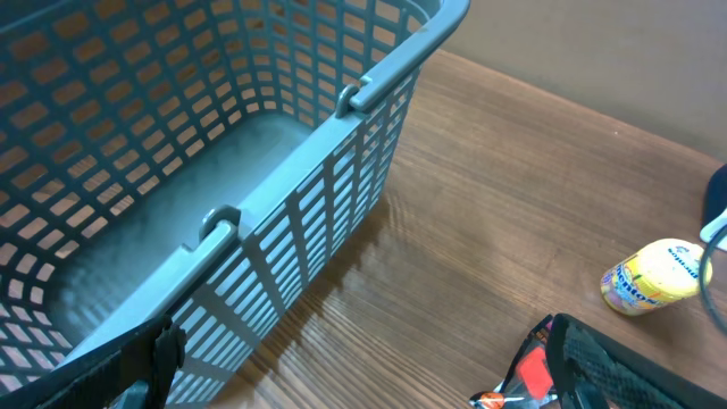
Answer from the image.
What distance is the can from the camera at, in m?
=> 0.364
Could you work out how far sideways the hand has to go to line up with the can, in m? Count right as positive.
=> 0.289
